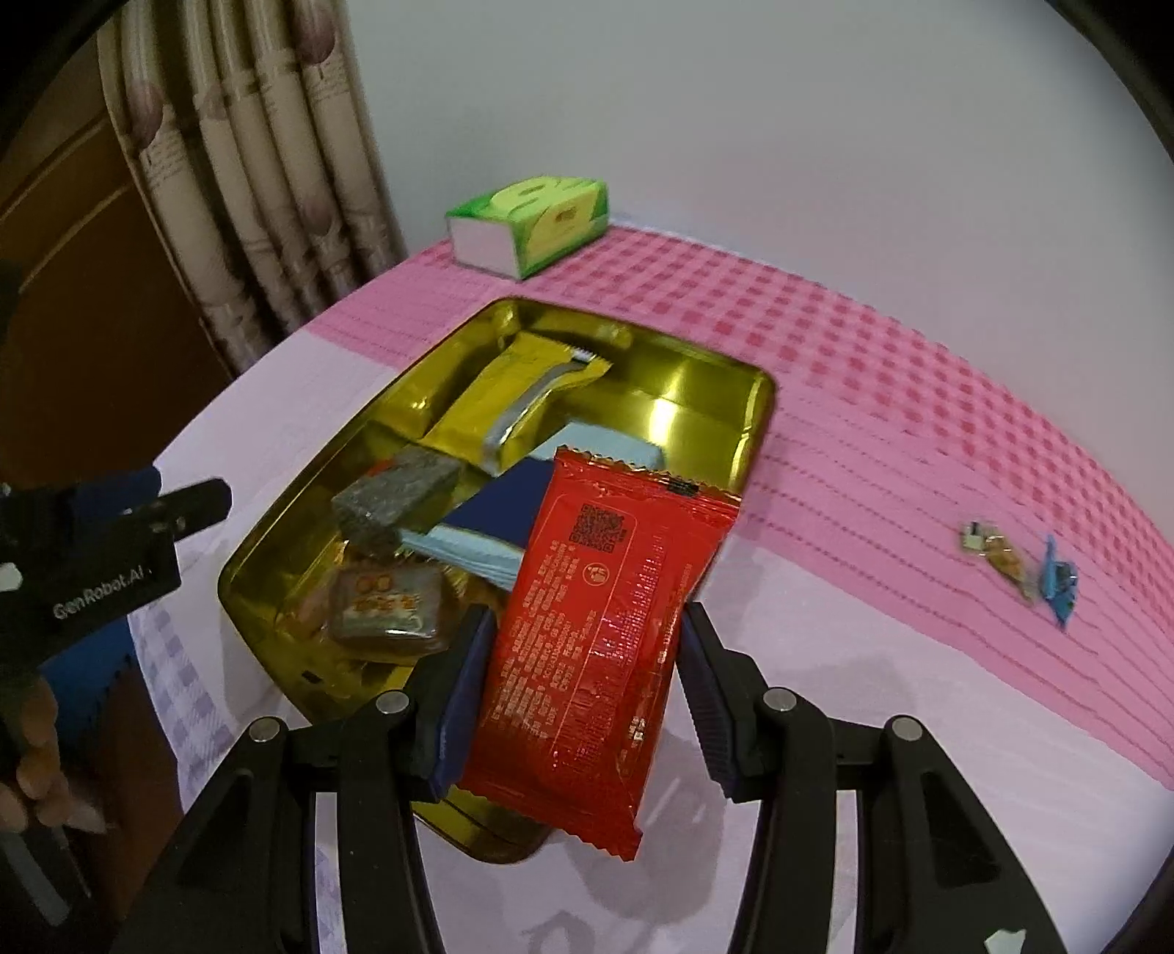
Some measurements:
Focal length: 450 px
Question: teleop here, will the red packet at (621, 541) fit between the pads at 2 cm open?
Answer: no

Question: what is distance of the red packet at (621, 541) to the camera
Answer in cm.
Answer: 12.4

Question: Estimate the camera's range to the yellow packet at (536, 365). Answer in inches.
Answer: 9.9

